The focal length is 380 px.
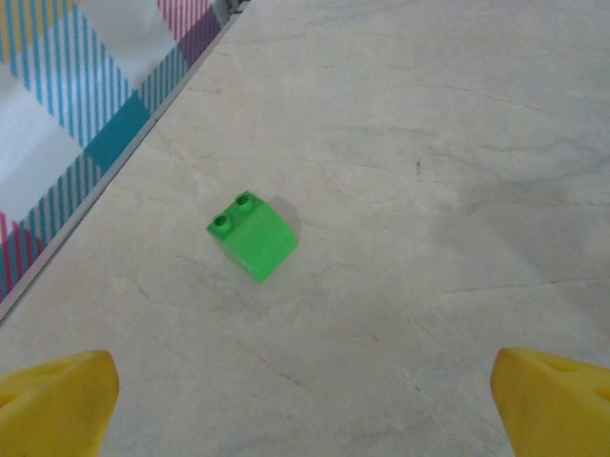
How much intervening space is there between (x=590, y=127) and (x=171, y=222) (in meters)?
0.263

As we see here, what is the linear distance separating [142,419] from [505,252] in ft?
0.644

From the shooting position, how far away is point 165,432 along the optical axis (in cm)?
17.5

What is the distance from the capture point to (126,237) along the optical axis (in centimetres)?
25.4

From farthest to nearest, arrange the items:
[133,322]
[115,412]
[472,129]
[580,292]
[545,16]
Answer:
[545,16] → [472,129] → [133,322] → [115,412] → [580,292]

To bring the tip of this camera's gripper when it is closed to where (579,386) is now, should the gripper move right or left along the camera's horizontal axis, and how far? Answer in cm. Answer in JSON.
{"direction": "right", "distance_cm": 5.2}

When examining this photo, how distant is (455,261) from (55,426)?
172mm

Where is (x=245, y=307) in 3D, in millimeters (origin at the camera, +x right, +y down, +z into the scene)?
(-29, 42, 202)

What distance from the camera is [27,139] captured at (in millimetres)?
303

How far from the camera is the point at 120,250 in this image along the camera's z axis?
24.8 cm

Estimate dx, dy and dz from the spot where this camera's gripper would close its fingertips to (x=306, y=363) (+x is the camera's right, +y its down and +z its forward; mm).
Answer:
(2, 28, 85)

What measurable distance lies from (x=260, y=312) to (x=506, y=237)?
0.132 meters

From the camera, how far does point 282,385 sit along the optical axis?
174 mm

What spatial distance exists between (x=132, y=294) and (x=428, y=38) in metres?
0.295

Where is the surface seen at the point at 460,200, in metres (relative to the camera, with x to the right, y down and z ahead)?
(0.090, -0.016, 0.207)

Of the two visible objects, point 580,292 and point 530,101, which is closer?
point 580,292

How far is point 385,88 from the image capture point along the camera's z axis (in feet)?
0.916

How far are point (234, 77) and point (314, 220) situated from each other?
0.187 meters

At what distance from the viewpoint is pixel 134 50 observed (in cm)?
38.2

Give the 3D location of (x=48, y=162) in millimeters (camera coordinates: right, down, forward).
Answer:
(-219, -59, 322)

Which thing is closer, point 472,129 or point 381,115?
point 472,129

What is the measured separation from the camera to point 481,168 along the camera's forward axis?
0.709ft

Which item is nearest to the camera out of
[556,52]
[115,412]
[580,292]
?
[580,292]

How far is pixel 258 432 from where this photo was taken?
16.5 centimetres

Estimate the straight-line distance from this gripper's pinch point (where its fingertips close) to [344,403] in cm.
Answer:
8.4

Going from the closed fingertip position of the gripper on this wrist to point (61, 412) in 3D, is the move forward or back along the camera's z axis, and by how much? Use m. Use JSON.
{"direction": "back", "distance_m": 0.019}

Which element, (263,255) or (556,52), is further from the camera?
(556,52)
